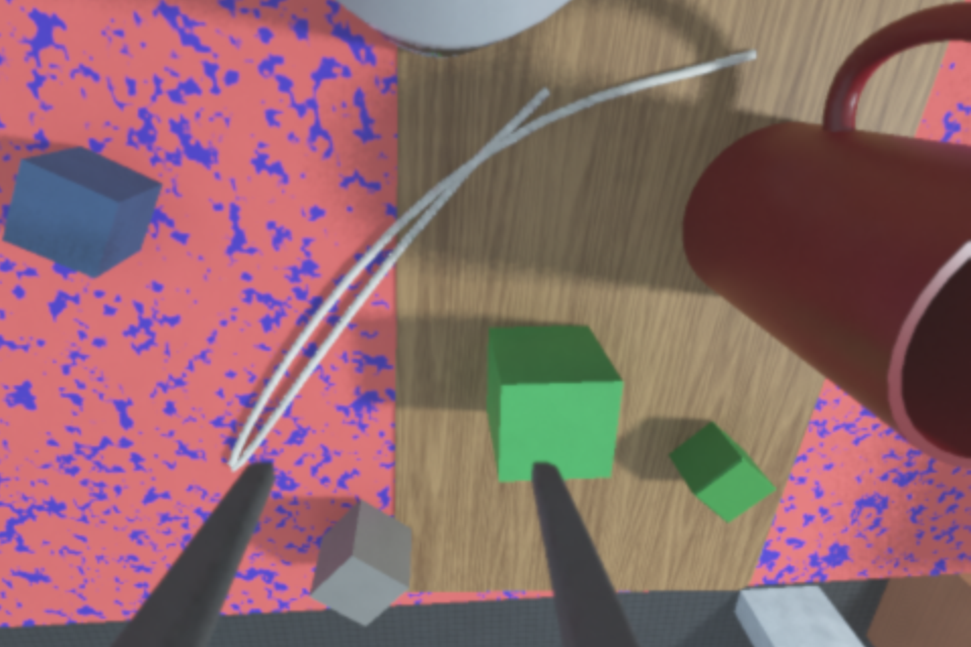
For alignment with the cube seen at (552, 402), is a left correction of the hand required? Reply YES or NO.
NO

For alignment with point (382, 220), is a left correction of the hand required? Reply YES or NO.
YES

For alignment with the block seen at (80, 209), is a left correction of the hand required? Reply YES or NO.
YES

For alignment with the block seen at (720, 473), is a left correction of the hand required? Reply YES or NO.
NO

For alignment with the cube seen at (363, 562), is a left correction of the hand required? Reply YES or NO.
YES

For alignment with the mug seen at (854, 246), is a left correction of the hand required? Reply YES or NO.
NO

